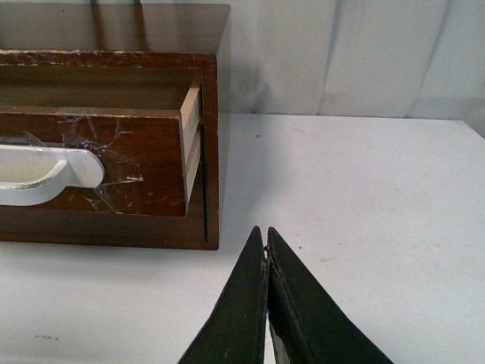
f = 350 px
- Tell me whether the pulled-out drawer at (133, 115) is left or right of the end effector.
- Should be left.
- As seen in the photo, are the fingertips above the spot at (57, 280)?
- Yes.
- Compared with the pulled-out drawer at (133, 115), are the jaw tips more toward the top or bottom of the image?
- The jaw tips are nearer the bottom of the image than the pulled-out drawer at (133, 115).
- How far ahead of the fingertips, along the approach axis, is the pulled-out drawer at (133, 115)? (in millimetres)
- 114 millimetres.
